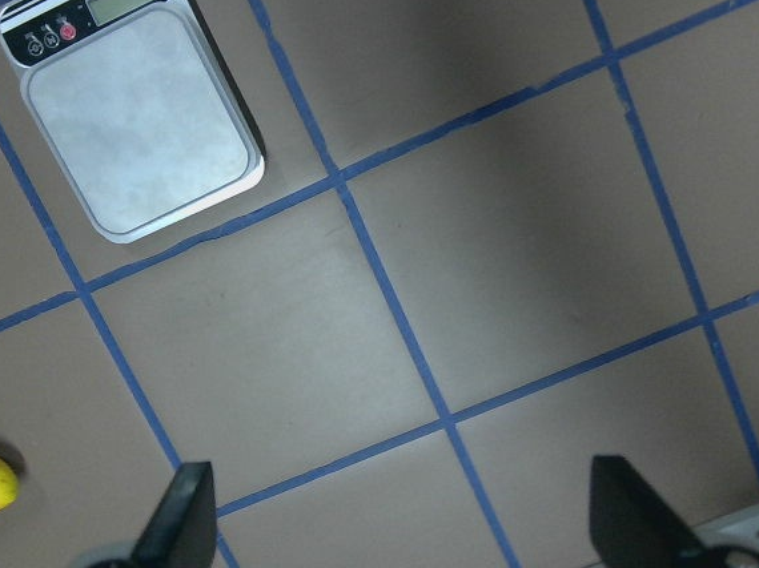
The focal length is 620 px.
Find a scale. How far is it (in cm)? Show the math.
Location: (135, 101)
Edge pixels: (44, 137), (217, 51)
Apparent size = sqrt((217 - 44)**2 + (137 - 51)**2) = 193 px
Actual size ~ 15.0 cm
Depth = focal length * actual size / apparent size = 620 * 15.0 / 193 = 48.2 cm
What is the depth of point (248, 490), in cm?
56.8
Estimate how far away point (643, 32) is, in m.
0.492
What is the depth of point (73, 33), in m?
0.475
